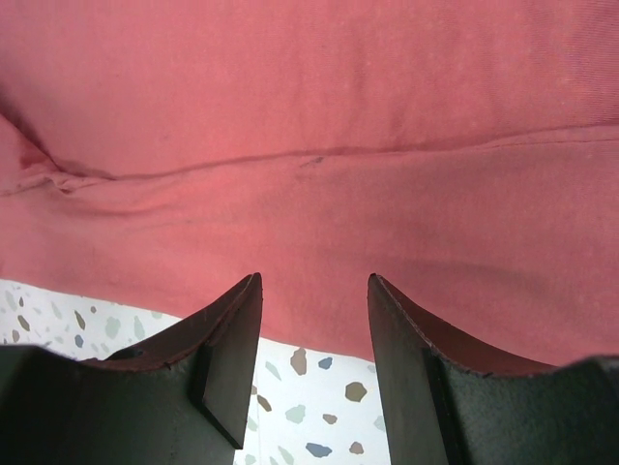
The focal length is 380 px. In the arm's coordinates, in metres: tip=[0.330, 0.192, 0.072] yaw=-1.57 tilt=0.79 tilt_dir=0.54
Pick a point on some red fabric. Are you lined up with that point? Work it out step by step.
Red fabric: pixel (191, 145)
Going straight down, the gripper lands at: (367, 250)
Offset right in the picture ~ -0.115 m
Offset up in the picture ~ 0.054 m
Picture right, in the arm's axes = (cos(yaw), sin(yaw)) = (cos(-1.57), sin(-1.57)) = (0.001, -1.000)
Picture up, in the arm's axes = (-sin(yaw), cos(yaw)) = (1.000, 0.001)
Move = offset right * picture right + offset up * picture up = -0.115 * (0.001, -1.000) + 0.054 * (1.000, 0.001) = (0.054, 0.115) m
New position = tip + move = (0.330, 0.192) + (0.054, 0.115) = (0.384, 0.307) m
Distance to move = sqrt(0.054**2 + 0.115**2) = 0.127 m
Lined up (within 0.02 m)? 0.127 >= 0.02, so no
